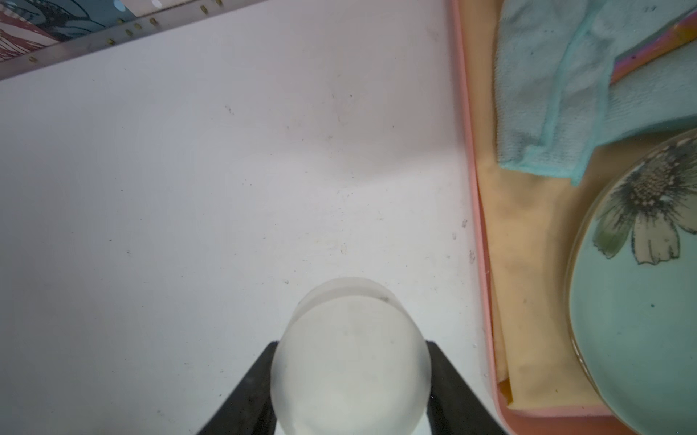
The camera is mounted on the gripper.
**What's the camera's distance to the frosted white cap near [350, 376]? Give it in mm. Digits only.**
76

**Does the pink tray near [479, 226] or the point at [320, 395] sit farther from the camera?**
pink tray near [479, 226]

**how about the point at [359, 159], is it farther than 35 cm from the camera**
No

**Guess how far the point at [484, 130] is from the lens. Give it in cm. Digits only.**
17.6

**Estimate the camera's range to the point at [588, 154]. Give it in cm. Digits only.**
15.5

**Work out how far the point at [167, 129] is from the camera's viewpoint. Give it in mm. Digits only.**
213

